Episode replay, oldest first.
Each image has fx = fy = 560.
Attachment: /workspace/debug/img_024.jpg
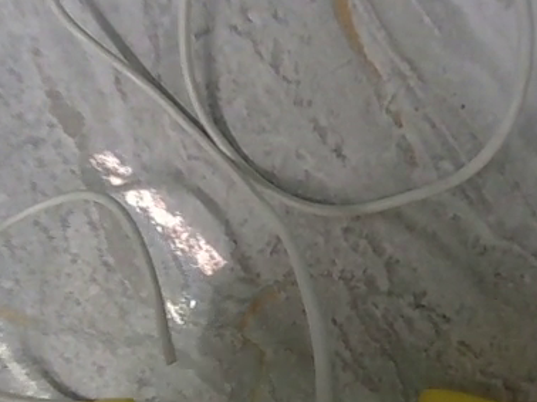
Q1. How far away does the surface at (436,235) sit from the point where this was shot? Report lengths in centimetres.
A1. 9.0 centimeters.

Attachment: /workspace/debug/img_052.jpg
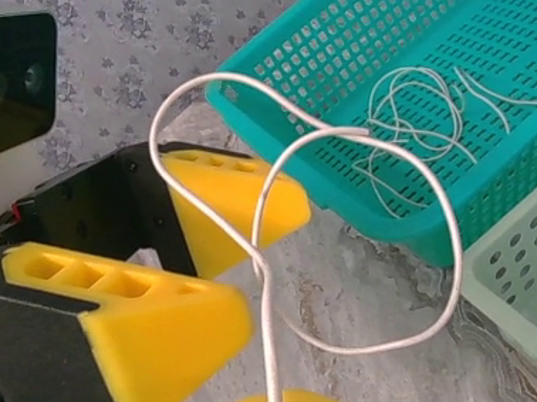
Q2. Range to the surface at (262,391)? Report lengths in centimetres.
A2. 38.7 centimeters.

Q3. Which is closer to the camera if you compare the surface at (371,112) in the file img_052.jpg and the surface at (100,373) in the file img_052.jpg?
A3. The surface at (100,373) in the file img_052.jpg.

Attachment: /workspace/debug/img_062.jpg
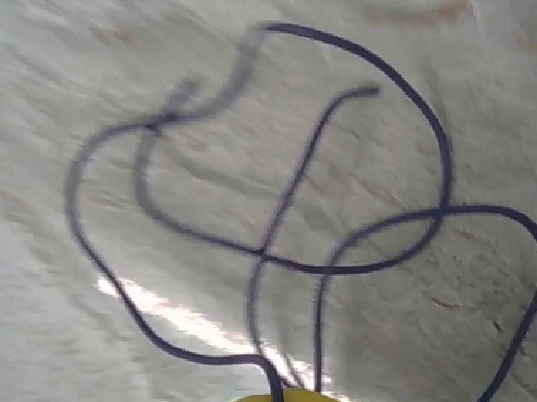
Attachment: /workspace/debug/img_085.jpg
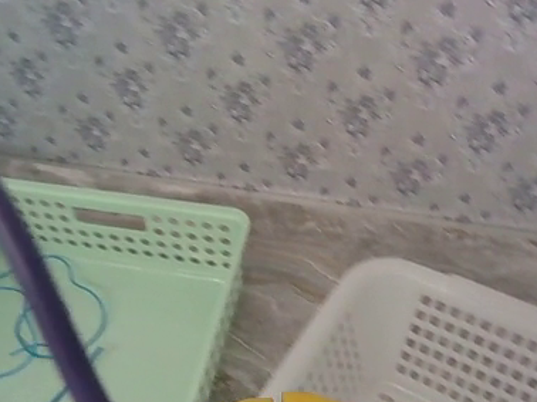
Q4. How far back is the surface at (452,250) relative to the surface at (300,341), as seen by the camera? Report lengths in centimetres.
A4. 19.0 centimeters.

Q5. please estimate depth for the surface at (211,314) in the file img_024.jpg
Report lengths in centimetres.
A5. 10.4 centimeters.

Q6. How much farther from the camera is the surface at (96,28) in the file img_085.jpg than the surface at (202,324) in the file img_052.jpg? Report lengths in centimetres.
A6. 39.3 centimeters.

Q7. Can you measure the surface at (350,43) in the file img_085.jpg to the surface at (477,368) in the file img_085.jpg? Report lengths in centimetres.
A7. 28.0 centimeters.

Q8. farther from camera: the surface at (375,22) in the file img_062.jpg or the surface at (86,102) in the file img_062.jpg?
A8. The surface at (86,102) in the file img_062.jpg.

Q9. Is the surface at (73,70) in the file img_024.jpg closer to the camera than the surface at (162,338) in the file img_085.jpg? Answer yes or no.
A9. Yes.

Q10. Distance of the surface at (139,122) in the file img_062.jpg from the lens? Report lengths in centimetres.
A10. 15.1 centimeters.

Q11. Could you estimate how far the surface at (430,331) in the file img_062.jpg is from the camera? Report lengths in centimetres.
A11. 12.8 centimeters.

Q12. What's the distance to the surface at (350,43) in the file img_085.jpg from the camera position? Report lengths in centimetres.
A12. 47.8 centimeters.

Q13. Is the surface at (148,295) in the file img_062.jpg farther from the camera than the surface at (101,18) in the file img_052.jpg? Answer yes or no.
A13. No.

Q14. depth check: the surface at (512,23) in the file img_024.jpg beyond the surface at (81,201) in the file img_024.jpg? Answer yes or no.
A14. No.

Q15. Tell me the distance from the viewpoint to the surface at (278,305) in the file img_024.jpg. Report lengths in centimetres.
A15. 9.9 centimeters.

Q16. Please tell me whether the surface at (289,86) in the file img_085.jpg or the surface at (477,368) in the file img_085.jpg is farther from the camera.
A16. The surface at (289,86) in the file img_085.jpg.

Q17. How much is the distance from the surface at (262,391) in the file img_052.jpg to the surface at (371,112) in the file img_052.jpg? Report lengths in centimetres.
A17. 26.5 centimeters.

